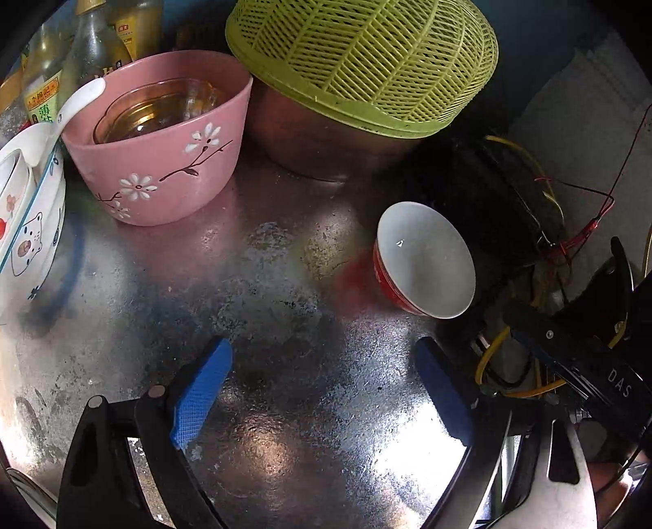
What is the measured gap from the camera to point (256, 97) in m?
0.159

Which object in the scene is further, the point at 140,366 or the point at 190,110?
the point at 190,110

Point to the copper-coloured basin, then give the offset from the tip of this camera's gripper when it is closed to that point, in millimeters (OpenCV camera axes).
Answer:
(326, 150), offset (1, -140, 70)

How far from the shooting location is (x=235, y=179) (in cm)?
22.5

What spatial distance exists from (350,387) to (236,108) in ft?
0.712

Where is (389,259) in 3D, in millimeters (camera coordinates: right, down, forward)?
(56, -10, 212)

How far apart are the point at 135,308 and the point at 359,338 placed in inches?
7.23

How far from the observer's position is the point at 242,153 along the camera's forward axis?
0.791ft

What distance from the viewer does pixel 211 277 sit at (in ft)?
0.600

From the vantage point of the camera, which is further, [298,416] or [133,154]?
[298,416]

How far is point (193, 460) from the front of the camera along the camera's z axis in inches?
4.80

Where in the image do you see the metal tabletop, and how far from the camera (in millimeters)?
(285,407), 162 millimeters

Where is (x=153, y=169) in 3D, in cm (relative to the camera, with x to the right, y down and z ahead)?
(-10.0, -5.9, 11.2)

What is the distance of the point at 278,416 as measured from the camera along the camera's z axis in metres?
0.157

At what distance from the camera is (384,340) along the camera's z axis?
208 mm

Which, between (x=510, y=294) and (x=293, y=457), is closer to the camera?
(x=293, y=457)

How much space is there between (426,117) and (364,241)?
0.132 m

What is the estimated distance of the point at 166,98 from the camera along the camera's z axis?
0.500 feet

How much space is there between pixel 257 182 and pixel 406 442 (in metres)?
0.283

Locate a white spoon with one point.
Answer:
(77, 106)
